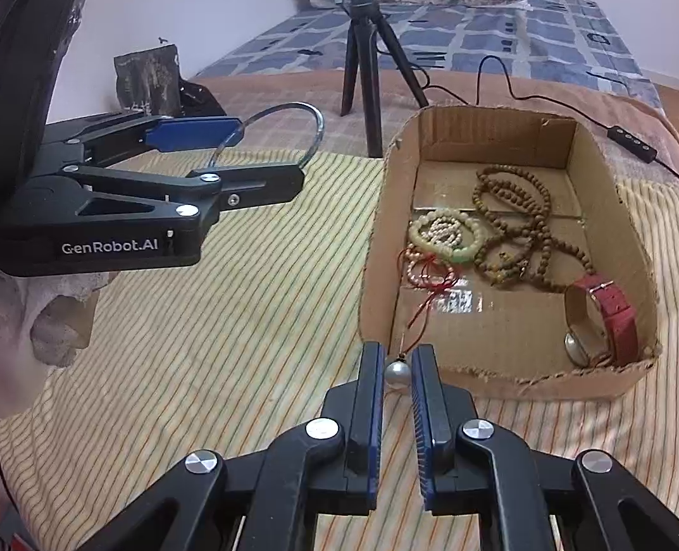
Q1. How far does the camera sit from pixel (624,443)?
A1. 180 millimetres

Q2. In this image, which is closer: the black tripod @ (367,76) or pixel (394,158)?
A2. pixel (394,158)

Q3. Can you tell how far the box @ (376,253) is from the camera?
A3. 244 millimetres

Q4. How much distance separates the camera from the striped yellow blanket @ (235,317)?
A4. 307 millimetres

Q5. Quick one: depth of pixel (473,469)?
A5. 67 millimetres

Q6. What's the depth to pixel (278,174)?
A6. 161 millimetres

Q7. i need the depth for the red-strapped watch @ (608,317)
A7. 173 millimetres

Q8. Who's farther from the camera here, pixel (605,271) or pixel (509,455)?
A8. pixel (605,271)

